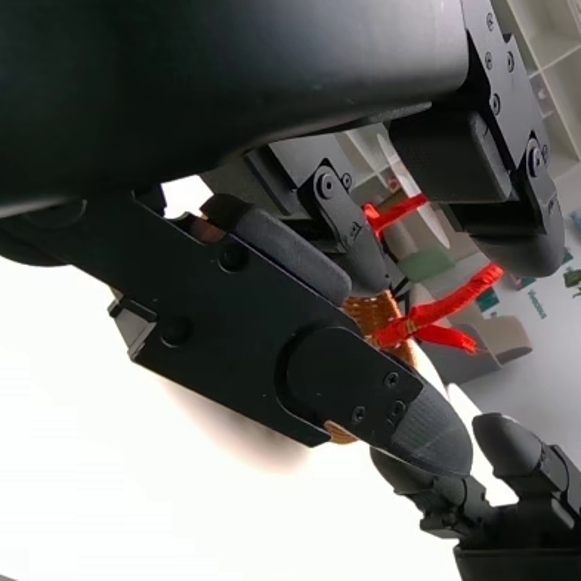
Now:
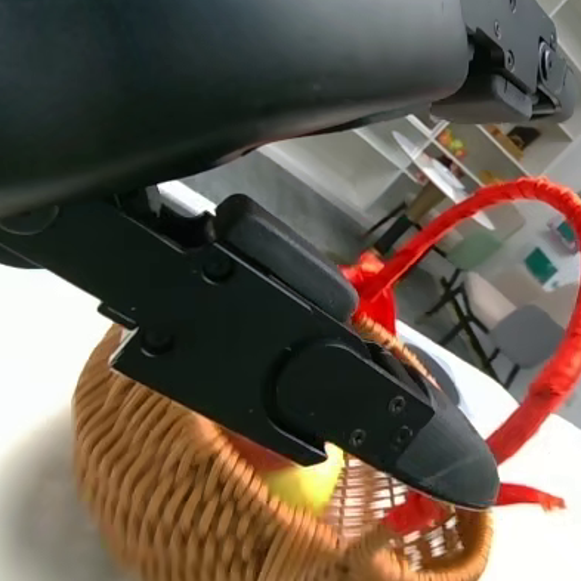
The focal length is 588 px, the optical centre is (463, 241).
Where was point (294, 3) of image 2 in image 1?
on the gripper
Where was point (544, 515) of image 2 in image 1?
hidden
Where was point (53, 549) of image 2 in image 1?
hidden
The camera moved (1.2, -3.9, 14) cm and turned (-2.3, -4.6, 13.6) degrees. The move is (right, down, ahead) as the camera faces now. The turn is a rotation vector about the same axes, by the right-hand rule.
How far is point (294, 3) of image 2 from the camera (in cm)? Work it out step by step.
In image 1: it moves with the camera, so can't triangulate
Depth by eye ≈ 6.5 cm
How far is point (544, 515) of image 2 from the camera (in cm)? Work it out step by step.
In image 1: hidden, so can't triangulate
Depth by eye ≈ 52.1 cm
